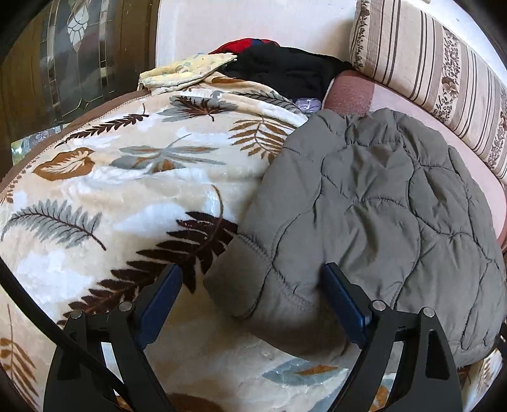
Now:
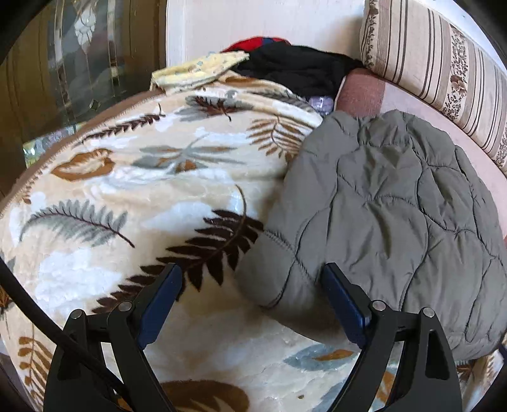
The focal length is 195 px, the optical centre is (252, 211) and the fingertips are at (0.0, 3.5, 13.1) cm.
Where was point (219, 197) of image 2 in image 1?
[194, 198]
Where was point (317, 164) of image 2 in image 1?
[300, 163]
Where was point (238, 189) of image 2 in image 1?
[214, 189]
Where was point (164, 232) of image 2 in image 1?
[135, 235]
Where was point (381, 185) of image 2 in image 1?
[369, 186]
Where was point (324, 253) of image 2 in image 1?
[306, 259]
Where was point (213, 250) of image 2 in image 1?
[185, 255]
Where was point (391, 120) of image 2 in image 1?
[381, 118]
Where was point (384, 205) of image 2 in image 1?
[372, 207]
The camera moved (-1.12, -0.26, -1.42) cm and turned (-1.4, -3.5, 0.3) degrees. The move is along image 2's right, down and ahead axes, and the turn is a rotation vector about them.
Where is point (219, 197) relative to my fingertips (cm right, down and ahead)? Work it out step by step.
In image 1: (194, 198)
Lens distortion: too large to triangulate
Estimated depth ≈ 20.7 cm
Right of the camera = (x - centre x) * depth / focal length = (219 - 252) * 20.7 / 195 = -3.5 cm
Down from the camera = (y - centre y) * depth / focal length = (197 - 211) * 20.7 / 195 = -1.5 cm
Offset = (right, down, depth) - fingertips = (-3.5, -1.5, 20.7) - (0.0, 3.5, 13.1) = (-3.5, -5.0, 7.6) cm
If I closed now, would that point be between the fingertips? no
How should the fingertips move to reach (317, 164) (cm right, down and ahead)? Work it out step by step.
In image 1: (300, 163)
Lens distortion: small
Without the rotation = (300, 163) rotated by (1.4, 3.5, -0.3) degrees = (313, 157)
Shift in y = 157 - 164 = -7 px, too small to triangulate
Estimated depth ≈ 16.7 cm
Right of the camera ≈ 5.9 cm
Down from the camera ≈ -4.3 cm
Offset = (right, down, depth) - fingertips = (5.9, -4.3, 16.7) - (0.0, 3.5, 13.1) = (5.9, -7.8, 3.6) cm
If I closed now, would that point be between the fingertips? no
